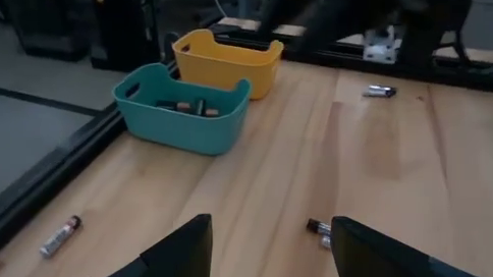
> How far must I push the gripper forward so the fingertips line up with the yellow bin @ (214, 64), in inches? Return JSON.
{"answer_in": 15.1}
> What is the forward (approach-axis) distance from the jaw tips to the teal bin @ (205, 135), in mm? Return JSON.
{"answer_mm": 260}
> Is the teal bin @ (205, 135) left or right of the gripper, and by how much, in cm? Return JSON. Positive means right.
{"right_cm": -5.0}
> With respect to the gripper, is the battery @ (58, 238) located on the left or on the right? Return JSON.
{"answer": "left"}
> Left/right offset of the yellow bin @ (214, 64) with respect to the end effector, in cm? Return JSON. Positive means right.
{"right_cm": -4.8}
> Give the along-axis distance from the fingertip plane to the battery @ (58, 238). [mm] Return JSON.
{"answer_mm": 157}
